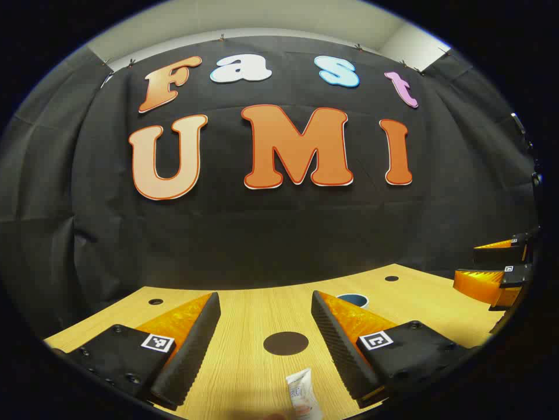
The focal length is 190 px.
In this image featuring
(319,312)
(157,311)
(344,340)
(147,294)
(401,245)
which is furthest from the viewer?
(401,245)

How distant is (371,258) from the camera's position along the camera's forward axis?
0.622m

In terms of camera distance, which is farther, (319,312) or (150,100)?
(150,100)

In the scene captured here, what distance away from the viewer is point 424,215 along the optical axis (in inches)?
22.17

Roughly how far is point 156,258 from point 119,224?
20.0cm

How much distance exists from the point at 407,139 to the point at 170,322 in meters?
0.826

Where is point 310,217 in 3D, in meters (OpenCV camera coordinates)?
(0.099, 0.026, 0.593)

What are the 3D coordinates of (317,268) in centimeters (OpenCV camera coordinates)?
(13.1, 22.1, 58.8)

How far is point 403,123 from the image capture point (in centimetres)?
52.9

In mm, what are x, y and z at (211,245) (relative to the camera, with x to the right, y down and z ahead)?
(-209, 126, 539)

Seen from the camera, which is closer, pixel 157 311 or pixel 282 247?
pixel 157 311

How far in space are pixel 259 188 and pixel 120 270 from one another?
2.040 ft

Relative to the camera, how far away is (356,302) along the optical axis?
0.282 metres

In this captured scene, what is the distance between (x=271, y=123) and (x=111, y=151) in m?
0.572

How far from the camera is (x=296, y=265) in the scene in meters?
0.578

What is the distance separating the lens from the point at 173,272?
1.676 ft

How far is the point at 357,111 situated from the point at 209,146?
0.542 metres

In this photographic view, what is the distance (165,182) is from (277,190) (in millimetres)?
355

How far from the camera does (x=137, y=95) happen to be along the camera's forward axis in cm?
42.3

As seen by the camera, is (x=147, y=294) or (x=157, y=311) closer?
(x=157, y=311)

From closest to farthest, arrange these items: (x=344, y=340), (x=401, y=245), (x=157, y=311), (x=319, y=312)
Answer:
(x=344, y=340) → (x=319, y=312) → (x=157, y=311) → (x=401, y=245)

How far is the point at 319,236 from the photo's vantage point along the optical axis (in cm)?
59.6

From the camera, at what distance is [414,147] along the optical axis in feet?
1.778
